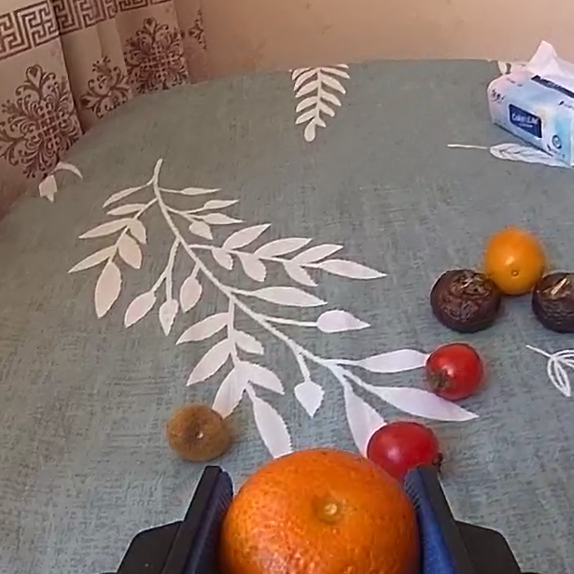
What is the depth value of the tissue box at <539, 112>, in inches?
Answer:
17.6in
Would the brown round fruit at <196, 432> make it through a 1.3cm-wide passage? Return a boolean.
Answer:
False
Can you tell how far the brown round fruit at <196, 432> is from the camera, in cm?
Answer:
23.9cm
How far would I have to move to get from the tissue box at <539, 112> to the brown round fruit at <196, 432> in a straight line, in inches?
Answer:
15.6in
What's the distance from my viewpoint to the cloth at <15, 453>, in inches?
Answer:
9.7in
